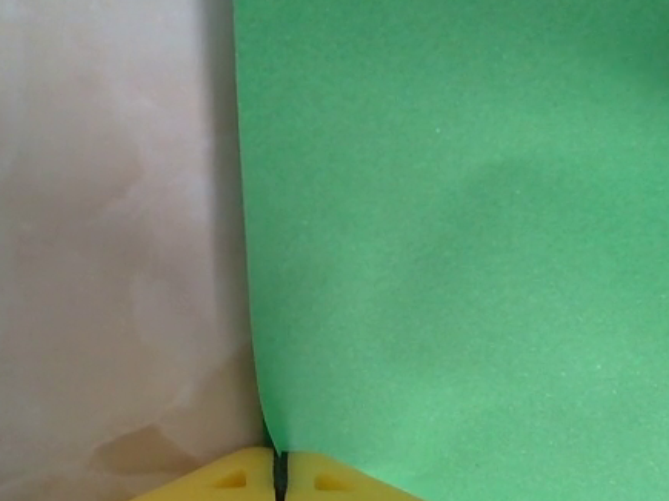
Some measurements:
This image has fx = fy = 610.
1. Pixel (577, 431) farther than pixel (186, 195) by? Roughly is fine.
5 cm
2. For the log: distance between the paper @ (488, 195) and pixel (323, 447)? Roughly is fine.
5 cm
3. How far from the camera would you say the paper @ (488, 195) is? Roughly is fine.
9 cm
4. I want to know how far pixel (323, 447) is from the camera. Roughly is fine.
9 cm
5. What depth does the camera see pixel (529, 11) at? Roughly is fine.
9 cm
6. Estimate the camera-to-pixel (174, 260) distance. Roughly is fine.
8 cm
